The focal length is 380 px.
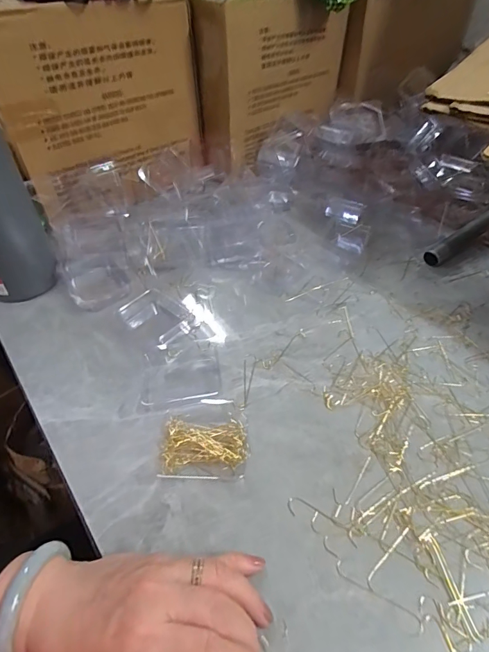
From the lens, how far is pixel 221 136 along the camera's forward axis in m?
0.591

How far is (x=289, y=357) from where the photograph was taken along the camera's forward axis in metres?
0.423

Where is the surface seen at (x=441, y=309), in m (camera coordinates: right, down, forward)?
(0.251, -0.025, 0.469)

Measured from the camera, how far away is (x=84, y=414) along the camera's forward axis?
1.258ft

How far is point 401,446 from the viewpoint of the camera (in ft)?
1.164

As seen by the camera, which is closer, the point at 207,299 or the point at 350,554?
the point at 350,554

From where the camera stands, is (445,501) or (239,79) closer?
(445,501)

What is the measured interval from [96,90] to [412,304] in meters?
0.501

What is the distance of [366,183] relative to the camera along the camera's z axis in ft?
2.191

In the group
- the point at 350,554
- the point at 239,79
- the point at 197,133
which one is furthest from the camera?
the point at 197,133

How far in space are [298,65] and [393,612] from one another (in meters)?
0.717

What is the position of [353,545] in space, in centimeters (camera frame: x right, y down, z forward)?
(8.5, 16.3, 30.9)

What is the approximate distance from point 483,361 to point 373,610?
0.271m

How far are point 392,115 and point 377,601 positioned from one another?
744 mm

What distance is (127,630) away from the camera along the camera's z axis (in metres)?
0.233

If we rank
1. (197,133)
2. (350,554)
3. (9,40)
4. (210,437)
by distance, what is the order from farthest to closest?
(197,133)
(9,40)
(210,437)
(350,554)

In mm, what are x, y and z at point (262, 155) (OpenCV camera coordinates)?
(31, -286, 599)

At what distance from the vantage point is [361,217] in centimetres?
56.9

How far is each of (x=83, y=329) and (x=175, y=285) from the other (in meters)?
0.120

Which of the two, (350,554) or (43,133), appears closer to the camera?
(350,554)

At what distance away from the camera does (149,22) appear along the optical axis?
471 mm

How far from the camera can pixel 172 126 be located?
1.913ft

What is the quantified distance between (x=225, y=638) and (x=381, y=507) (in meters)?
0.151
